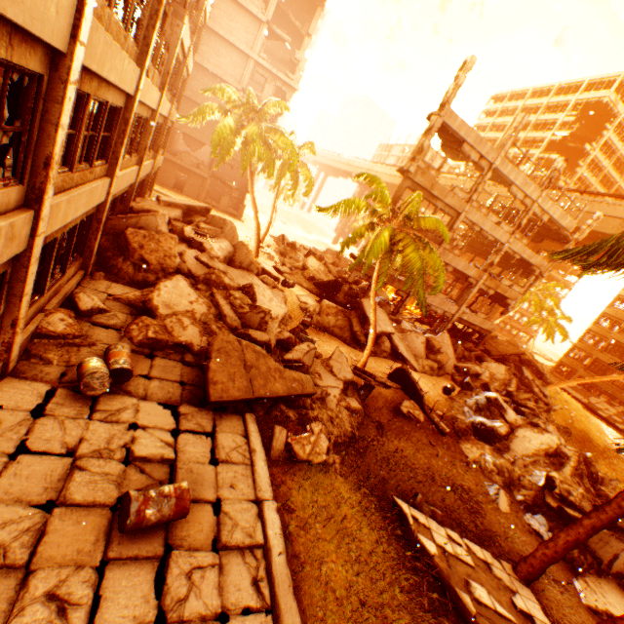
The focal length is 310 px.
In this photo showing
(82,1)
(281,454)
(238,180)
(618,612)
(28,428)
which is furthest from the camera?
(238,180)

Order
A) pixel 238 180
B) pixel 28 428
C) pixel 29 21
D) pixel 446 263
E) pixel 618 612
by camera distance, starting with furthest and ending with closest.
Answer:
pixel 238 180 > pixel 446 263 > pixel 618 612 > pixel 28 428 > pixel 29 21

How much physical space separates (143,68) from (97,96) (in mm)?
2885

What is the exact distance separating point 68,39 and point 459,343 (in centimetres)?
2624

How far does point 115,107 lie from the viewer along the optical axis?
7988mm

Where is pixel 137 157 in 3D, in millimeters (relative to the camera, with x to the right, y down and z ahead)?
(-7252, -6439, 13000)

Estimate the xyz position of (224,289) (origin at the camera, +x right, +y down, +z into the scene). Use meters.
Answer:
(-3.62, -0.95, 12.95)

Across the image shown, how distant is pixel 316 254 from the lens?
95.2 feet

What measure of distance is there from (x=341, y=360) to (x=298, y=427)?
14.7ft

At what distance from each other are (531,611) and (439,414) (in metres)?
7.18

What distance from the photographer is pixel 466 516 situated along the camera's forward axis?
1019 cm

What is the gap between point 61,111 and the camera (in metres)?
4.60

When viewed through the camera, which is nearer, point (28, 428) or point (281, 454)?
point (28, 428)

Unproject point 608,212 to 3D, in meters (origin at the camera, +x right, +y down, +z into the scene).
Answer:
(27.80, -9.36, 29.22)

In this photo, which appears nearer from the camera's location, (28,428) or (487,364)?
(28,428)

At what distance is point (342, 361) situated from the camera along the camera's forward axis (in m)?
13.3

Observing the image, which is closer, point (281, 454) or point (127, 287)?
point (281, 454)

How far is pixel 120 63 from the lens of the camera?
21.6ft

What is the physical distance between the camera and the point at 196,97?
103ft

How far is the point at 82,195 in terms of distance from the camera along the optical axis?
23.3ft

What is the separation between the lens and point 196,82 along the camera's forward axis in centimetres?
3097

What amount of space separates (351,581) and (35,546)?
5186mm

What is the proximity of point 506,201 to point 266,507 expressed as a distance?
147 feet
